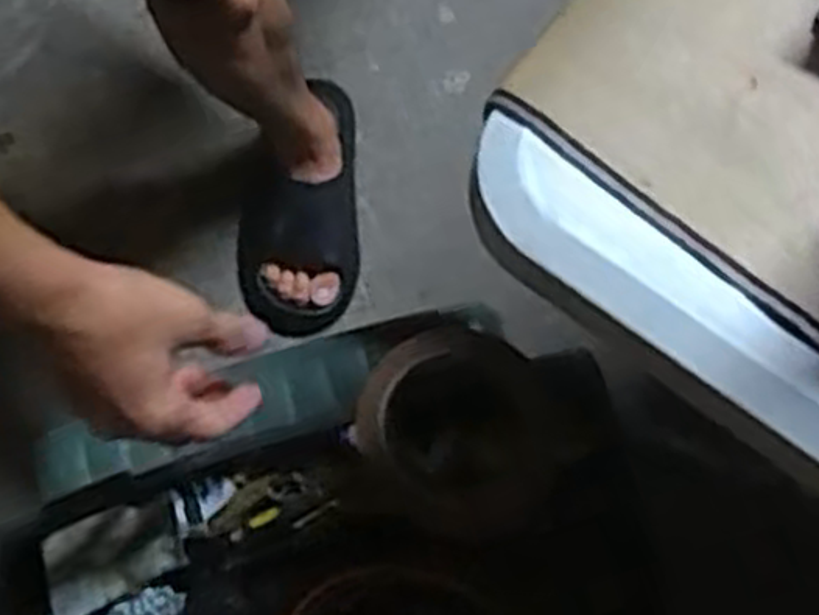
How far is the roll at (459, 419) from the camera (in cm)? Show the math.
Edges: (450, 325), (450, 536)
Actual size ≈ 12.2 cm
Apparent size = 536 − 325 = 211 px
Focal length ≈ 1100 px
Depth = focal length × actual size ÷ apparent size = 1100 × 12.2 ÷ 211 = 63.6 cm
